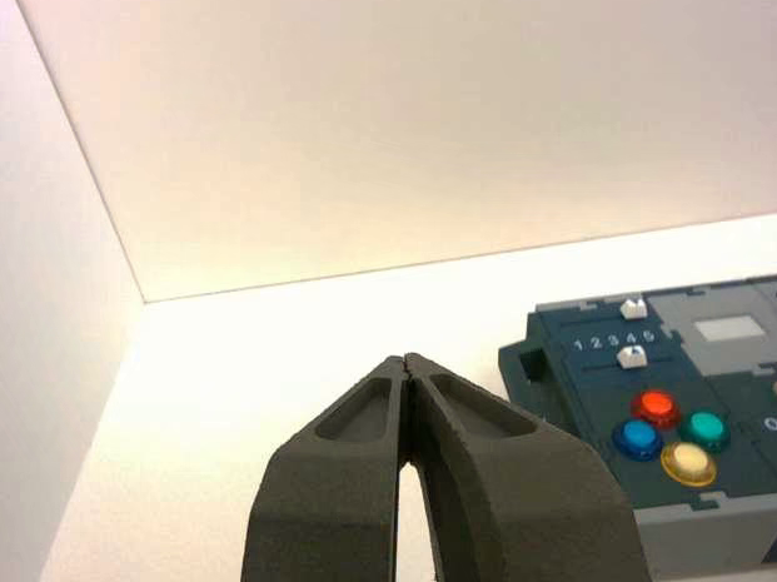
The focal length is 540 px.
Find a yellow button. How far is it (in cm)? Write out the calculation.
Position in the image: (688, 466)
Endpoints: (688, 443), (688, 485)
Size in the image = 485 - 443 = 42 px
Physical size ≈ 2.7 cm
Depth = focal length × physical size / size in the image = 540 × 2.7 / 42 = 34.7 cm
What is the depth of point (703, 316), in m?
0.470
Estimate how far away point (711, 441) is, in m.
0.366
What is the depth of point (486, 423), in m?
0.095
